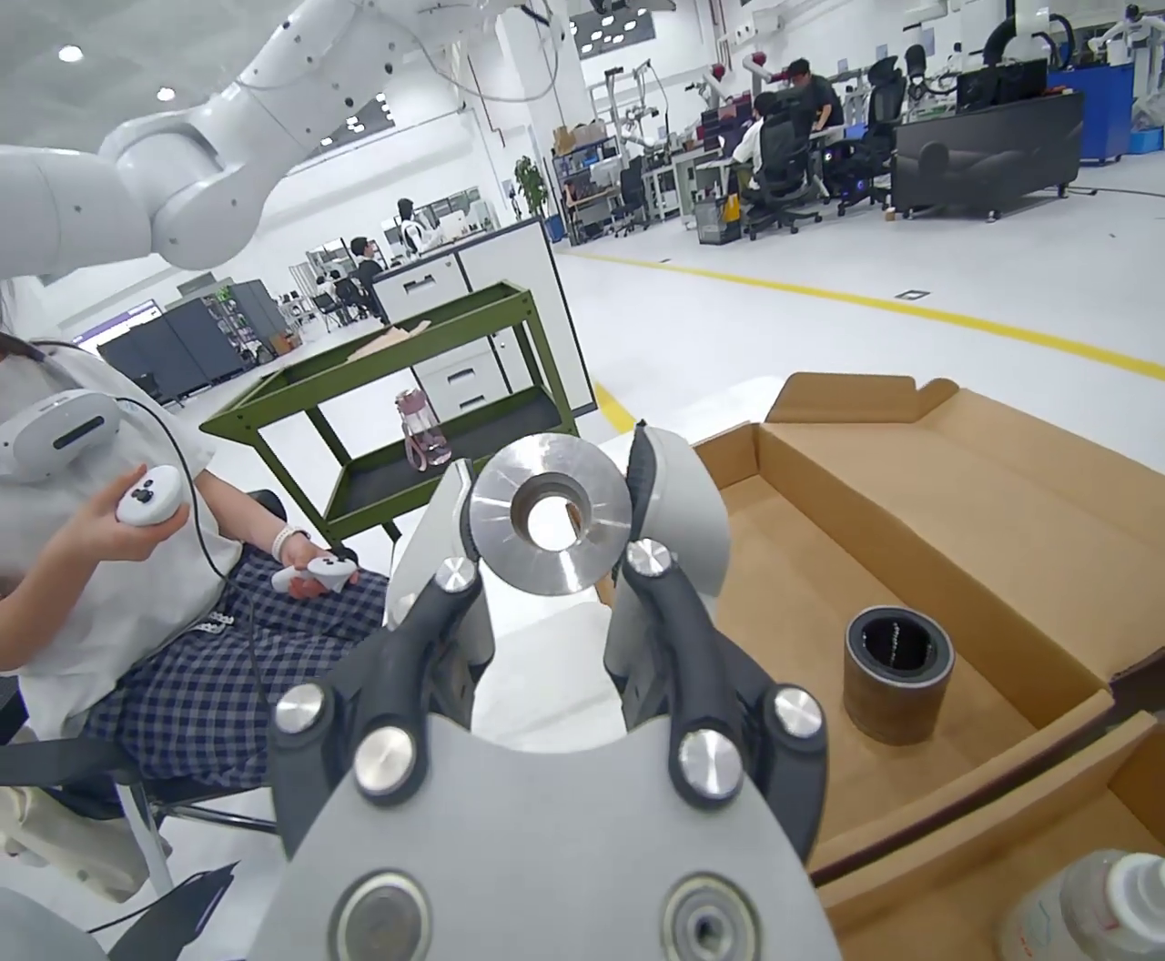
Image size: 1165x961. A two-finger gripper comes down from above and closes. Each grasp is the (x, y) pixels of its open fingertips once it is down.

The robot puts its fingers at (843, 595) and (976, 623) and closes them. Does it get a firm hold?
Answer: No

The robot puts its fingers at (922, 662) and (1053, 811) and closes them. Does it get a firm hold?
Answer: No

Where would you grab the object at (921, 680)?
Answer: [[825, 647], [967, 698]]

